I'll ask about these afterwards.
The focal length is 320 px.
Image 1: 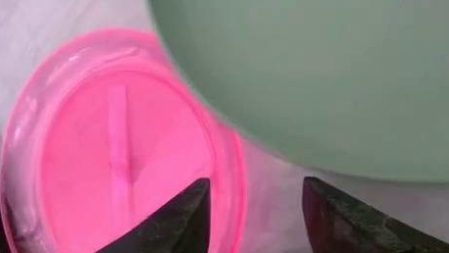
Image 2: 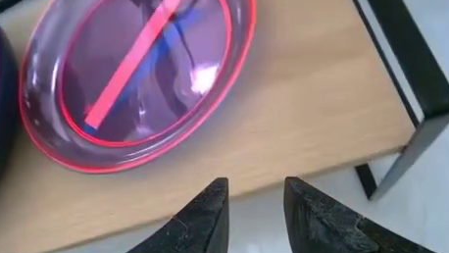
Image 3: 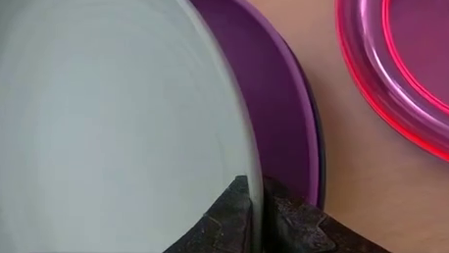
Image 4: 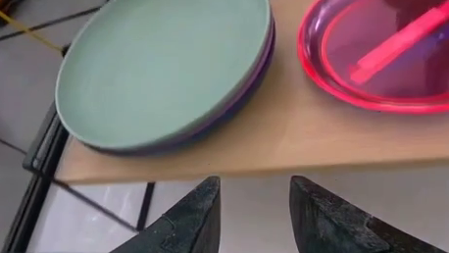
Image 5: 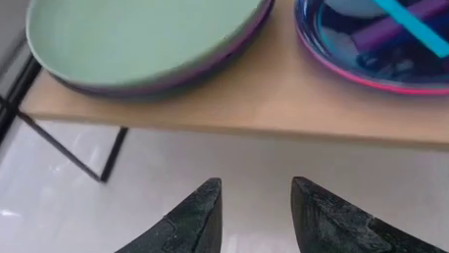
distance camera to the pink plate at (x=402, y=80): 204 mm
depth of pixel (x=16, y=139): 465 mm
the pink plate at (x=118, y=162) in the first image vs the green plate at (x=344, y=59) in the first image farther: the pink plate
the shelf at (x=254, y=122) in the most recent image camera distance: 221 mm
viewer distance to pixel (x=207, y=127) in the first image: 154 mm
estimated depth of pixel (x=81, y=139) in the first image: 181 mm
